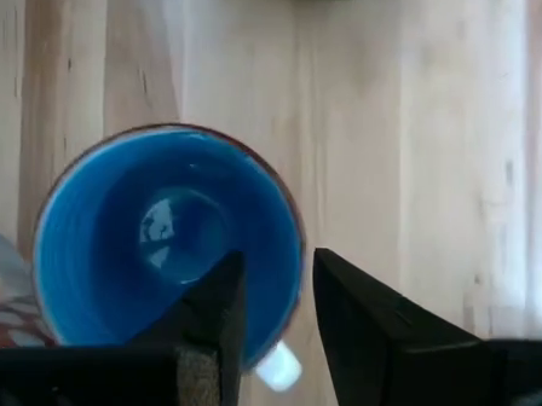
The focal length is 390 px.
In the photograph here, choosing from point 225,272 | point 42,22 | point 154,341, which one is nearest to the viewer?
point 154,341

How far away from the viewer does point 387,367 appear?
0.211 ft

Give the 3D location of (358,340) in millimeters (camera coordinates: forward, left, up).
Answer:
(75, -16, -26)

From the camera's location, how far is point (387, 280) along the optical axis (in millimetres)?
246

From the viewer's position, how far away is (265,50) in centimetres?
23.4

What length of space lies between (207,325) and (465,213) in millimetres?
235

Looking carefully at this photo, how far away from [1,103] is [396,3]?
24.3 centimetres

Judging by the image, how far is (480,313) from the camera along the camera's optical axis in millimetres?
258

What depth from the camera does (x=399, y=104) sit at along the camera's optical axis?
0.250m

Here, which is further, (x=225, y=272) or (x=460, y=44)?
(x=460, y=44)

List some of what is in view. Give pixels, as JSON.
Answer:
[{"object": "blue mug", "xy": [168, 247]}]

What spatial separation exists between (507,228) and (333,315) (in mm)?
223

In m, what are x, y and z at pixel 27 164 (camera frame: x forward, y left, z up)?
(0.207, 0.135, 0.021)

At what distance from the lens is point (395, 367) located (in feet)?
0.202

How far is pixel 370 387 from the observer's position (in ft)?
0.231

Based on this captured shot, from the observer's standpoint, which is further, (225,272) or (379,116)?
(379,116)

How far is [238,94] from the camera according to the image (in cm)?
23.0

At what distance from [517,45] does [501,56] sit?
0.014m
